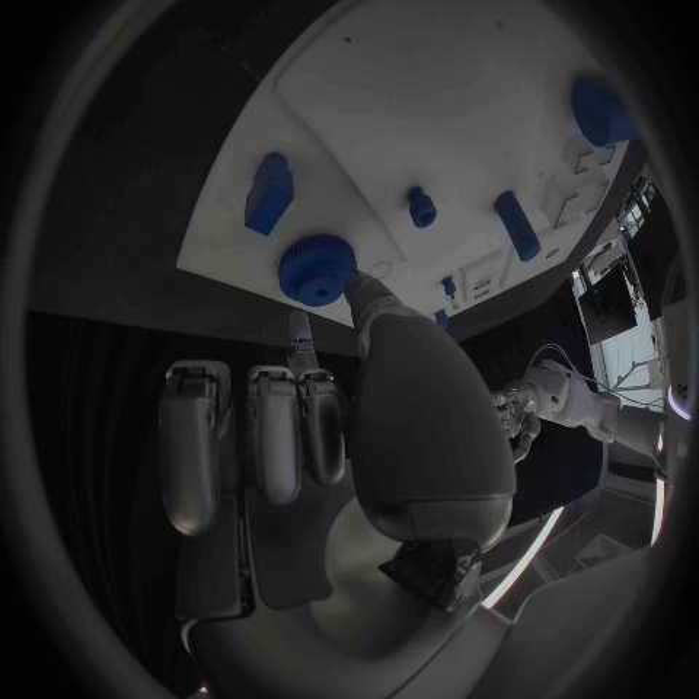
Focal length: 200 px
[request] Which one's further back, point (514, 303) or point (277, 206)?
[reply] Point (514, 303).
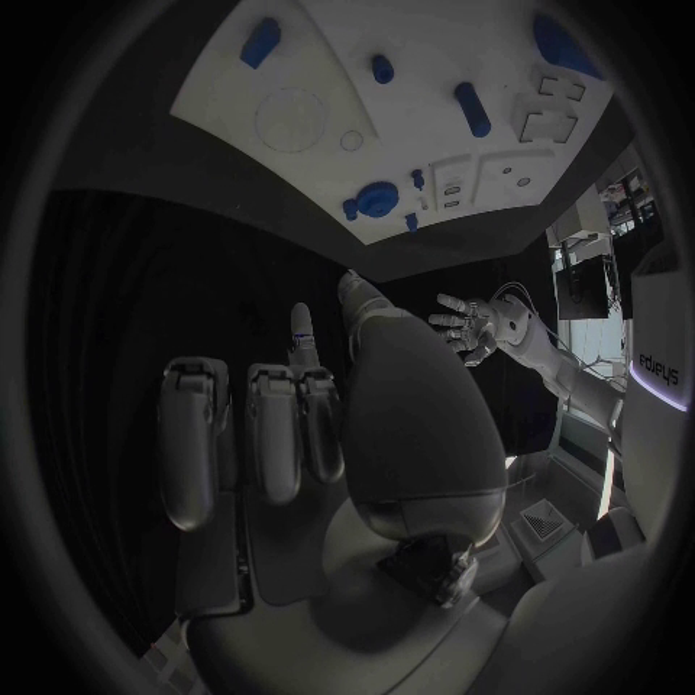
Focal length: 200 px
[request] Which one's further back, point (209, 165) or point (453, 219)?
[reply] Point (453, 219).
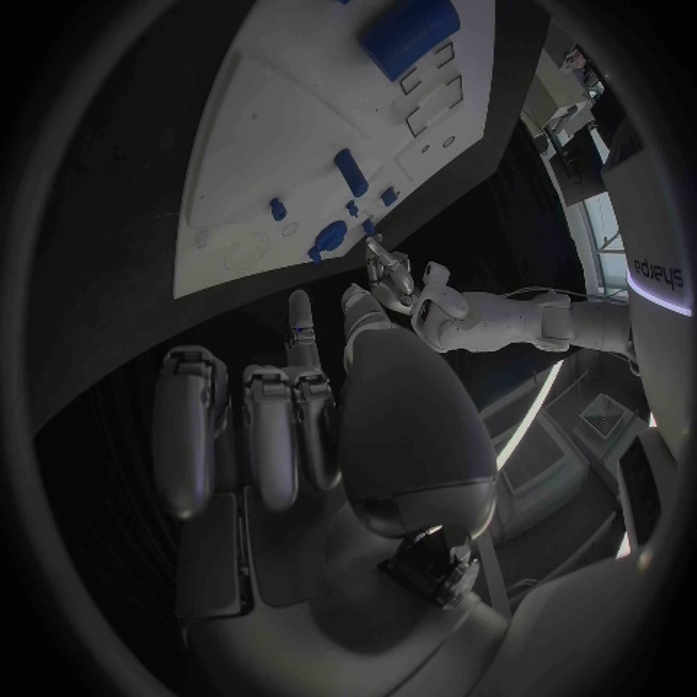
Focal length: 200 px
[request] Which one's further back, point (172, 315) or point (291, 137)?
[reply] Point (172, 315).
